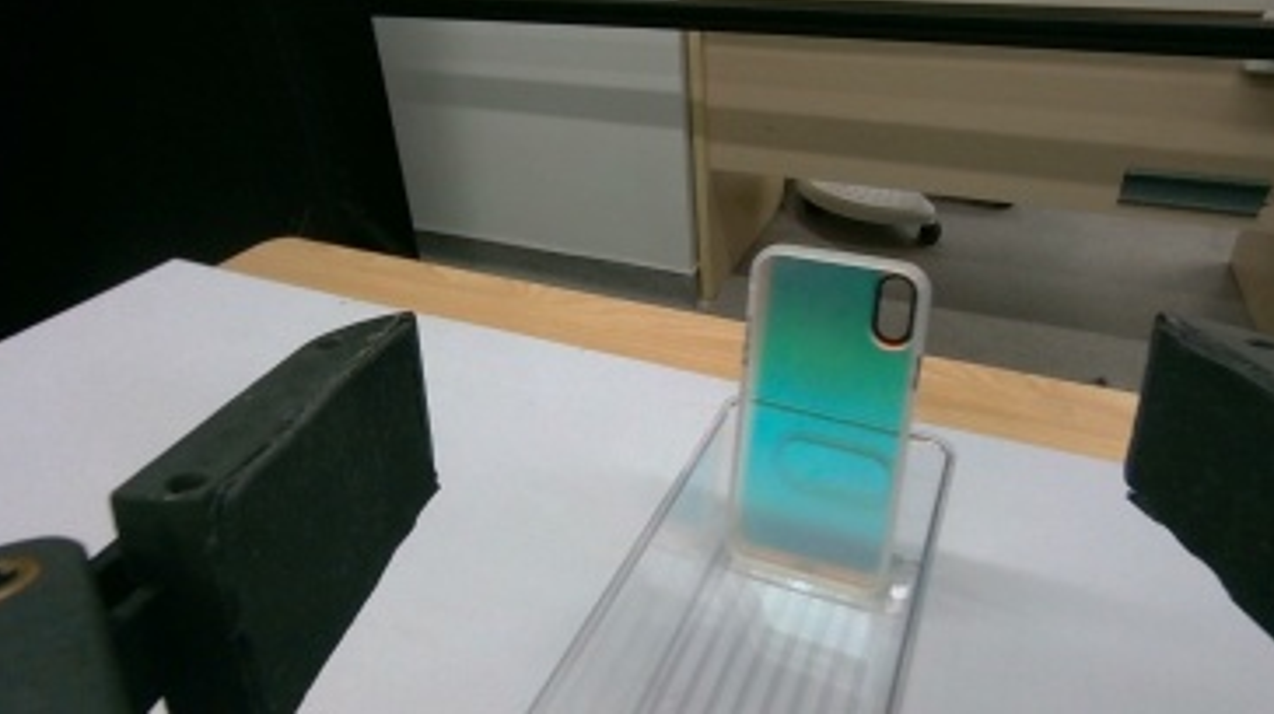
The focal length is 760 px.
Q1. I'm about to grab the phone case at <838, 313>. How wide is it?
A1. 7.0 centimeters

